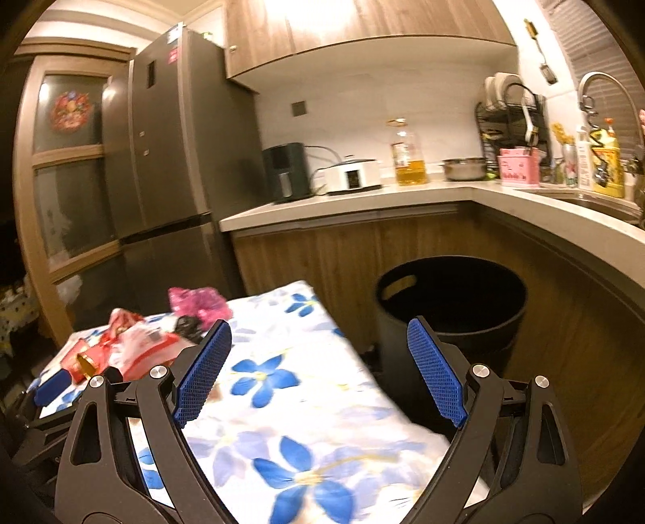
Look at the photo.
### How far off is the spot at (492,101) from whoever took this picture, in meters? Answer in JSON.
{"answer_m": 0.784}

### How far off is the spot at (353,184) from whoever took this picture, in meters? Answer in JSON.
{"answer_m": 1.041}

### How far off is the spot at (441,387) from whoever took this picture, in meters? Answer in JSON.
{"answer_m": 0.073}

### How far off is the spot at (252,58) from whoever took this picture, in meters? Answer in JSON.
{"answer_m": 0.897}

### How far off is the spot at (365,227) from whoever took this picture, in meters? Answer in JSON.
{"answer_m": 0.867}

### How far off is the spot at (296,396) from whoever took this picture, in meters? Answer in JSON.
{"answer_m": 0.258}

